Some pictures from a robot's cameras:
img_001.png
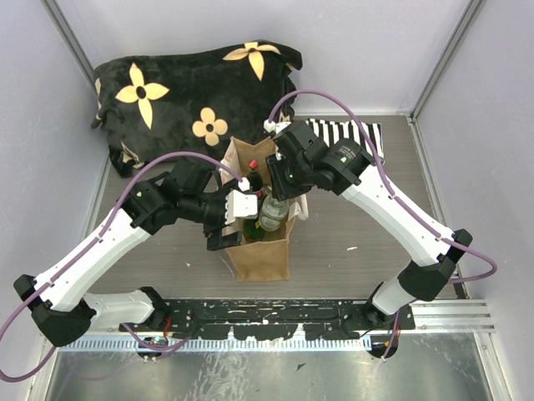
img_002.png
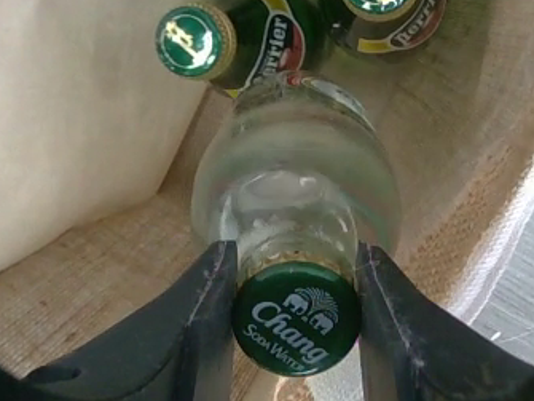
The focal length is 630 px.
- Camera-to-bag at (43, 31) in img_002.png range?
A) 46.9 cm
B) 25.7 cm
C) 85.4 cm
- B) 25.7 cm
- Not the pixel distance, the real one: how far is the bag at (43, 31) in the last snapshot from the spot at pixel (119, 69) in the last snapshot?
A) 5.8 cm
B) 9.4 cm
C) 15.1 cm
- A) 5.8 cm
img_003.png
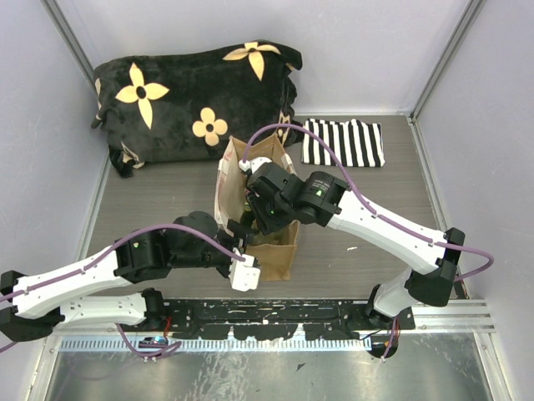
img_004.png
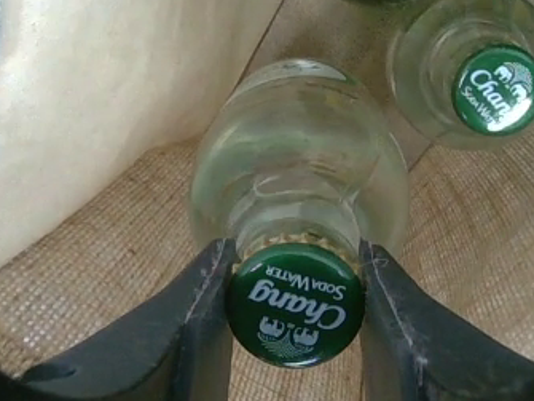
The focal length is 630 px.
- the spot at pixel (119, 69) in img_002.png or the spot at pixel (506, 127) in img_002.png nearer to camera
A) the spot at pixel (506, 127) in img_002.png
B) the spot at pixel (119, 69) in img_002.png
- A) the spot at pixel (506, 127) in img_002.png
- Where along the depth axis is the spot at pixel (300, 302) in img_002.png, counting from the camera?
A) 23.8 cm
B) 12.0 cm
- B) 12.0 cm
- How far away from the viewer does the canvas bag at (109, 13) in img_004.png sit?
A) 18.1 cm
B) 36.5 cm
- A) 18.1 cm
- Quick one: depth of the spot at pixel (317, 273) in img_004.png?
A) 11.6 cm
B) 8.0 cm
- A) 11.6 cm
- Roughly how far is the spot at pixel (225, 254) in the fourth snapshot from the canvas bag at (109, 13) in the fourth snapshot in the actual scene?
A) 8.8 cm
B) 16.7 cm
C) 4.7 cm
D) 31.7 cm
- A) 8.8 cm
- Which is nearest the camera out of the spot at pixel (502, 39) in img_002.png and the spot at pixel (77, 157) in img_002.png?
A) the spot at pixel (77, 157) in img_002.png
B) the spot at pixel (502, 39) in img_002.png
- B) the spot at pixel (502, 39) in img_002.png
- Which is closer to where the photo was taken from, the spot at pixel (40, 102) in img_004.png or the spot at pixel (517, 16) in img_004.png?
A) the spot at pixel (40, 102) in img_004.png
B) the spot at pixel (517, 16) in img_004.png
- A) the spot at pixel (40, 102) in img_004.png
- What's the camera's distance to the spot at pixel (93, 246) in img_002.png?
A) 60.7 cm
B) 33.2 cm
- B) 33.2 cm
